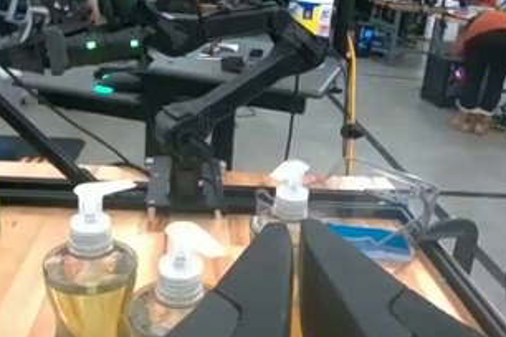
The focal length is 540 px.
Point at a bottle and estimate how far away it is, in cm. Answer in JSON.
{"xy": [90, 266], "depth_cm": 35.0}
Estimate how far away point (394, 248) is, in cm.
79.3
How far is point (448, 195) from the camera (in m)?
3.233
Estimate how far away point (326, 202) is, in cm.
92.7
